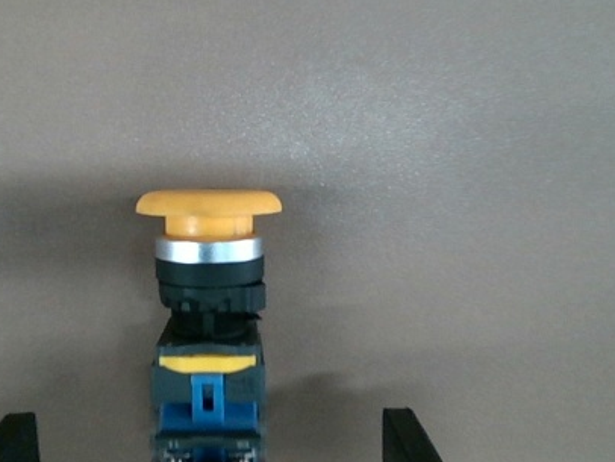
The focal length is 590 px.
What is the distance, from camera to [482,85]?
0.604 feet

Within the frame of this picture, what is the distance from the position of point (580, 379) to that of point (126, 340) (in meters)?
0.144

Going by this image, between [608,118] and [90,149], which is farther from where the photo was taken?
[608,118]

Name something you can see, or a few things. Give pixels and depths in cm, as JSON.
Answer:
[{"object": "button", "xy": [208, 344], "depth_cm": 15.1}]

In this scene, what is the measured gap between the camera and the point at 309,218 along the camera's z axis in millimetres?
181

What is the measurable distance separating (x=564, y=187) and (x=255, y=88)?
0.101 meters

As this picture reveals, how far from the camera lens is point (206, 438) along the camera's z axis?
0.153 meters

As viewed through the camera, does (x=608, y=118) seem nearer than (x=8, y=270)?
No

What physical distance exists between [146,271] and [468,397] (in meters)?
0.109

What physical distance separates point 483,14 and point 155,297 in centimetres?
13.3

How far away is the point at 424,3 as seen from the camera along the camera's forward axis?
0.588 feet

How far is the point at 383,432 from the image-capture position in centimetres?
14.9

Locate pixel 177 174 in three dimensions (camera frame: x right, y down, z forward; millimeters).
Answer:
(-39, -17, 175)

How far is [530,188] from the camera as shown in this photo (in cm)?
18.9

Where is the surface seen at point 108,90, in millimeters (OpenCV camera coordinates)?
(-60, -42, 169)

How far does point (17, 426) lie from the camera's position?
136 millimetres

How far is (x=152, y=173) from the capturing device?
17.3 centimetres
